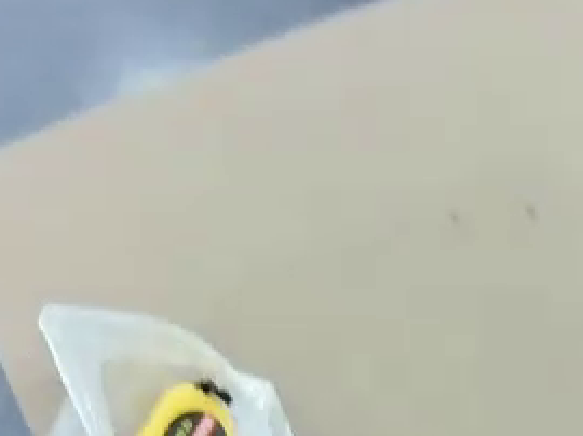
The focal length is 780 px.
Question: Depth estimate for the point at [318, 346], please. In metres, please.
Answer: 0.504 metres

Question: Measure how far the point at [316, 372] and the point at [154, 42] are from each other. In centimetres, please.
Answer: 114.4 centimetres

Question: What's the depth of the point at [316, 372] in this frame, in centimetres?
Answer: 49.9 centimetres

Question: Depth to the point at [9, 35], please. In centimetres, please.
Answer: 148.9 centimetres

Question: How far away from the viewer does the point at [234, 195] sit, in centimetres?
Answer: 52.5 centimetres

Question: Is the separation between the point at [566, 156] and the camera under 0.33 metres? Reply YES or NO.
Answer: NO

